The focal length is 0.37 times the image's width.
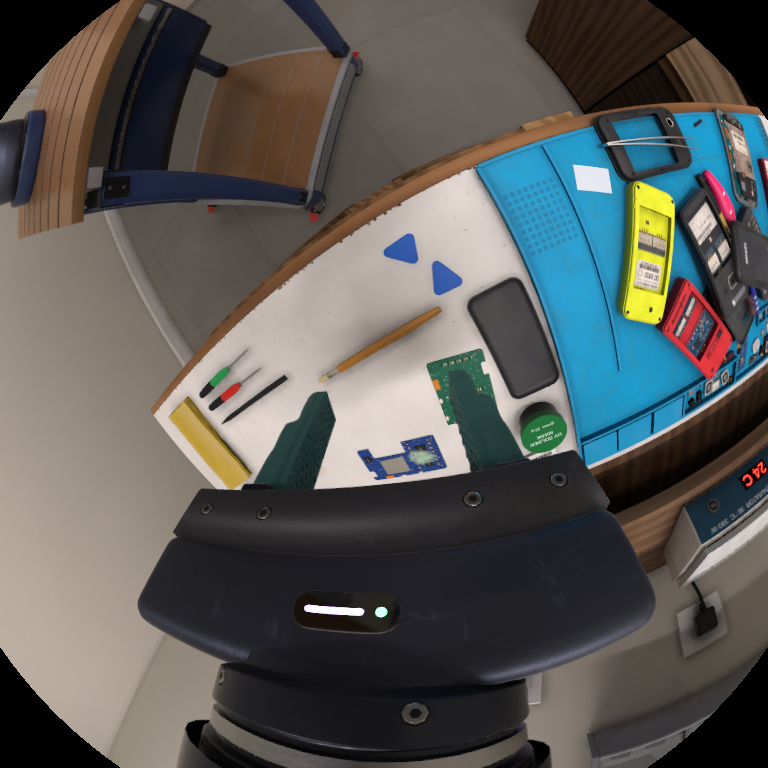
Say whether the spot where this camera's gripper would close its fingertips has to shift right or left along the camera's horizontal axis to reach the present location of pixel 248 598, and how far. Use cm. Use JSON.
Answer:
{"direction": "left", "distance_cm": 2.9}

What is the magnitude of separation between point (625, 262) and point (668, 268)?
0.146 ft

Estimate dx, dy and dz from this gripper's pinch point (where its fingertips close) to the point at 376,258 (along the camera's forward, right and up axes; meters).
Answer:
(0.044, -0.008, 0.101)

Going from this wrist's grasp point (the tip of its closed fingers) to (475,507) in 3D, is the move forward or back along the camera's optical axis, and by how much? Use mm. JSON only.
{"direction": "back", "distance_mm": 100}

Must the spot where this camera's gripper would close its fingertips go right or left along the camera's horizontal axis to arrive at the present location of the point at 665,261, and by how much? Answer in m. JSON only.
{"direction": "right", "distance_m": 0.222}

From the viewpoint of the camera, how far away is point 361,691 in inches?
0.79

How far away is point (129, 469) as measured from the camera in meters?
0.808

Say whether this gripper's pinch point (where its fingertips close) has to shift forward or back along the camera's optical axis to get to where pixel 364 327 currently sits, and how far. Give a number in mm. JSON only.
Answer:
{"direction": "forward", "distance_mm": 75}

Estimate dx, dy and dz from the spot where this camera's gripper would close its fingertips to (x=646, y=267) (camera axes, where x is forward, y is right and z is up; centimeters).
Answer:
(-1.7, 20.1, 9.7)

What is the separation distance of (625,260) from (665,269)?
0.043m

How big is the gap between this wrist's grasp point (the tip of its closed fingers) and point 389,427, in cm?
12.7

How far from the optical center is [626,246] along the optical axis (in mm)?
138

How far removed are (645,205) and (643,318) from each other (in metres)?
0.090

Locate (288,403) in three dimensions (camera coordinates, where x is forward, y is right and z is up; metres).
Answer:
(0.287, -0.102, -0.021)

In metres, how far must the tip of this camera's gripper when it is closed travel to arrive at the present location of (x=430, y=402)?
0.106

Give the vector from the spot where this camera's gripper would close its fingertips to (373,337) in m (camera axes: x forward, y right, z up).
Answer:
(0.078, -0.012, 0.046)

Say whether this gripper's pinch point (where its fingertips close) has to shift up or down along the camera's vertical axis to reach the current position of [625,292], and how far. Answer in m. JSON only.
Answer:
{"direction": "up", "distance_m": 0.077}

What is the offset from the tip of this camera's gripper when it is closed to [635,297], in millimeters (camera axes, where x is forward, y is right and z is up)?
(-5, 191, 74)

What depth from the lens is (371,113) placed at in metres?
0.631

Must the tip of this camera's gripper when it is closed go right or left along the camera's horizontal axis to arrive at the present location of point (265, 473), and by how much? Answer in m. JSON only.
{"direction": "left", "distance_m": 0.047}
